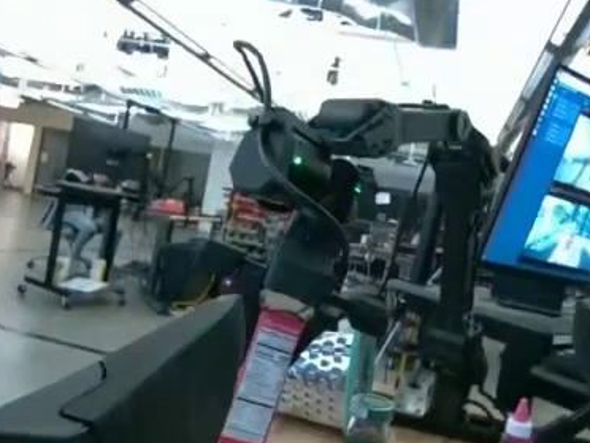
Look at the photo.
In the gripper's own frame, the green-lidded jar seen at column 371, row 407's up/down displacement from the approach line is 0.293 m down.
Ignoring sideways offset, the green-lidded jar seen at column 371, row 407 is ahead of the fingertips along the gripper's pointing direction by 0.333 m.
